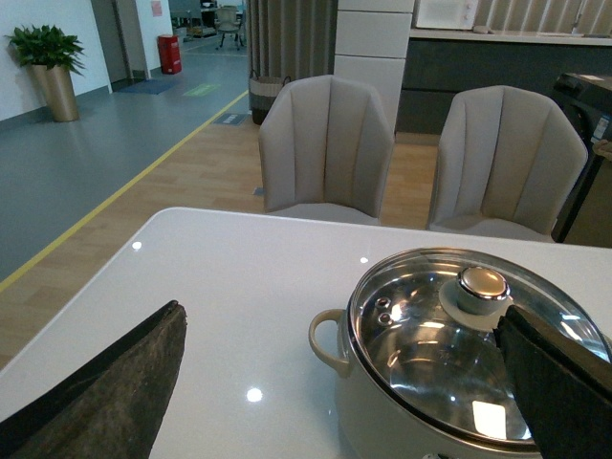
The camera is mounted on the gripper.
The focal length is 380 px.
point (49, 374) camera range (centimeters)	48.7
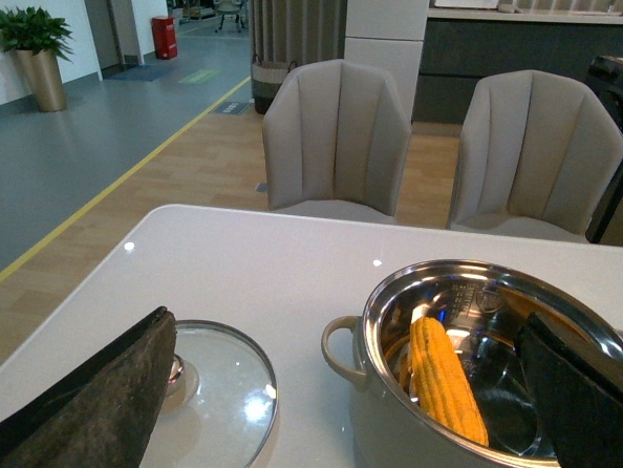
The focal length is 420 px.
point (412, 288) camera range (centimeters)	45.6
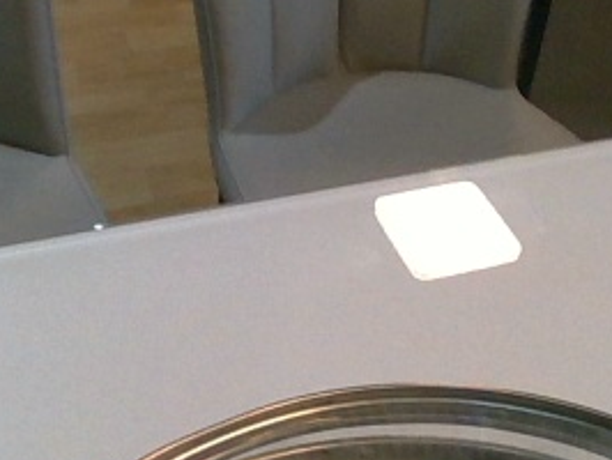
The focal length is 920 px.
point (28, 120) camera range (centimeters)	115.7
